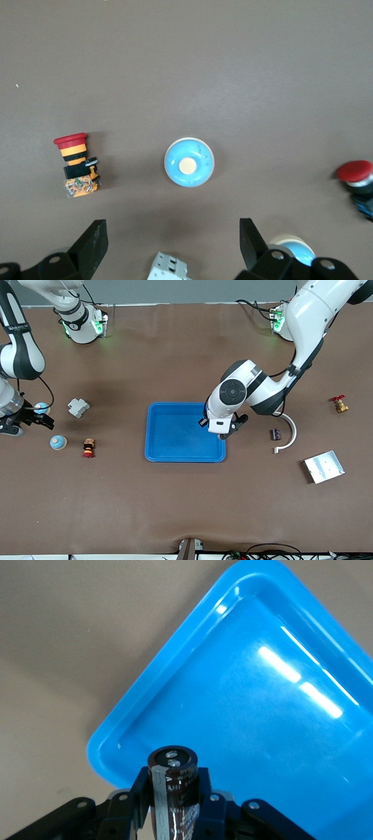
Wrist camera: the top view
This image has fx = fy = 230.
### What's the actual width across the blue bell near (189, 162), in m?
about 0.061 m

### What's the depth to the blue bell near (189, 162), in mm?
about 264 mm

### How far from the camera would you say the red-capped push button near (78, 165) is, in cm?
about 27.8 cm

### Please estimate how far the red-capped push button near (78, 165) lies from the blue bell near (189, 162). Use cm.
about 13.9 cm

